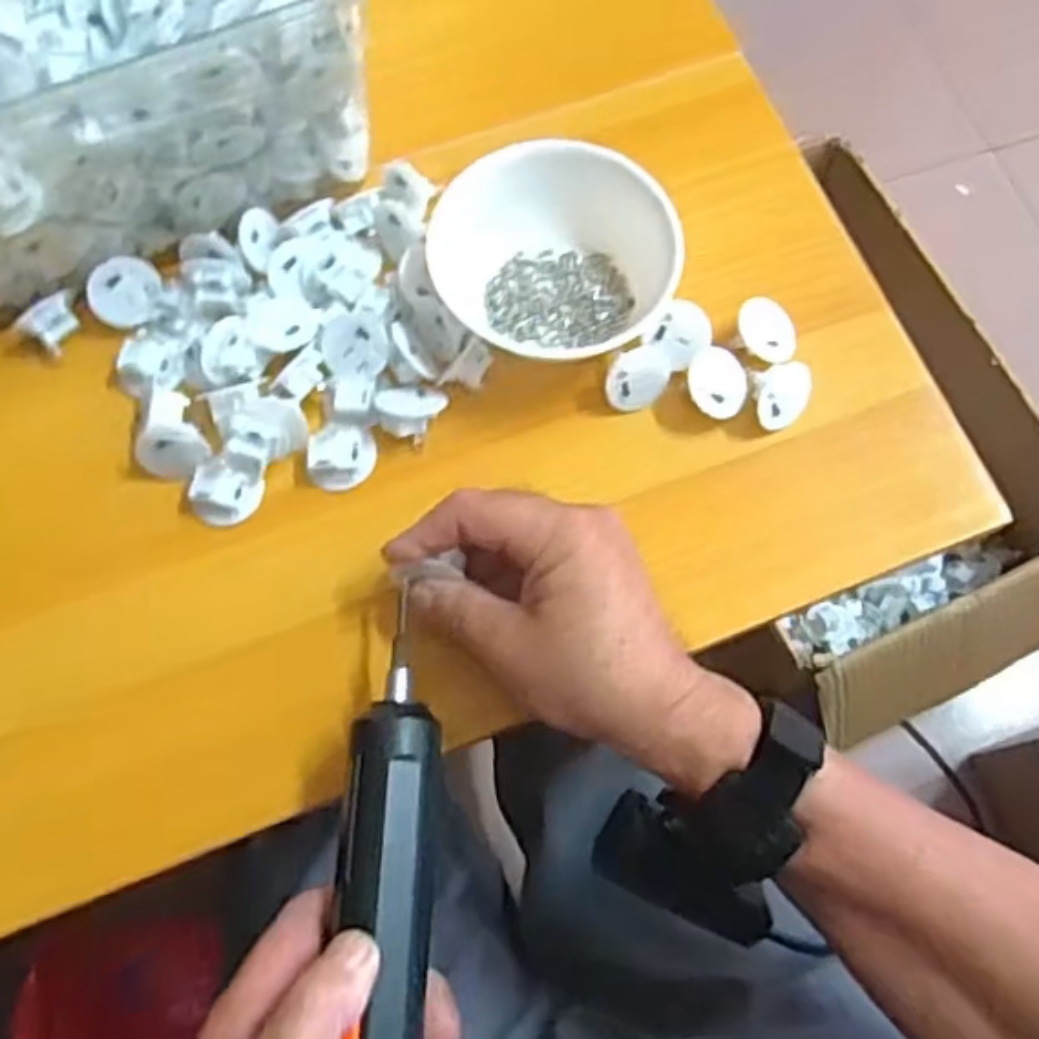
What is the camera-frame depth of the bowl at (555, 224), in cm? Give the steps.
Opposite edges: (425, 251), (684, 251)
True span parallel to the image plane ≈ 13.0 cm
Span in the image = 684 - 425 = 259 px
Focal length ≈ 1020 px
Distance from the camera = focal length * true span / span in the image = 1020 * 13.0 / 259 = 51.2 cm
